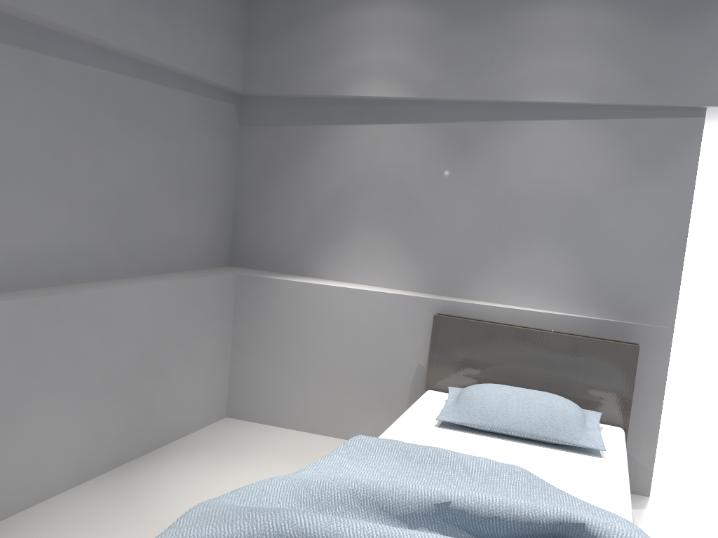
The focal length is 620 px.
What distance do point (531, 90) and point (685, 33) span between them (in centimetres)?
75

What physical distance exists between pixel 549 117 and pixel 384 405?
1.83 meters

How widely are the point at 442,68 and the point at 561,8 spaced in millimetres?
666

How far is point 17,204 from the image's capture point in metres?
2.56

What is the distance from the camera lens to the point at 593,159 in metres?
3.23

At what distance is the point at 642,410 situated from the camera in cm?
322

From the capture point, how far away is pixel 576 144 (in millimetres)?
3257

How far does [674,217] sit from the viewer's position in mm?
3113

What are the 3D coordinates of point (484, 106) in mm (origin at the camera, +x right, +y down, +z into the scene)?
(691, -895, 3416)

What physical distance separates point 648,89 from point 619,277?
0.95 m

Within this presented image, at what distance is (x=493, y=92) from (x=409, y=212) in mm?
808

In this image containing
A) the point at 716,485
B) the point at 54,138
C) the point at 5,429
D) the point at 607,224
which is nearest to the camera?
the point at 5,429

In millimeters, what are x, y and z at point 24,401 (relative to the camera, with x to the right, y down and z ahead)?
(-1360, 540, 2527)

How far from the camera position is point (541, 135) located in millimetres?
3316

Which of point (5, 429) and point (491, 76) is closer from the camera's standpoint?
point (5, 429)

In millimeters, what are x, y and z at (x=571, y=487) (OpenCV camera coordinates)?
(782, 806, 2286)

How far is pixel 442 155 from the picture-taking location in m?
3.52

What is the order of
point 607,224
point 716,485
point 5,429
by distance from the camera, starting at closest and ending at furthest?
point 5,429 < point 607,224 < point 716,485

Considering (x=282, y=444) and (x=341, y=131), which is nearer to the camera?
(x=282, y=444)

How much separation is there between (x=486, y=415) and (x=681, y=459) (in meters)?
1.84

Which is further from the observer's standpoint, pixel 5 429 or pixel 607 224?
pixel 607 224

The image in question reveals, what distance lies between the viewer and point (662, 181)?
3.12 metres

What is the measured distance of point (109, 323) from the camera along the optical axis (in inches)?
114
